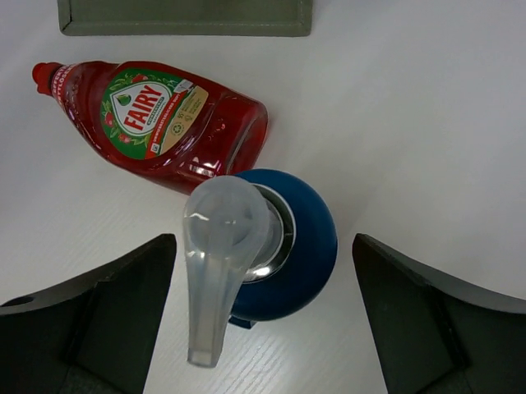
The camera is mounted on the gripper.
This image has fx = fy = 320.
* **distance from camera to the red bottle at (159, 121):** 23.0 centimeters
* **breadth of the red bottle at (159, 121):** 8.8 centimeters
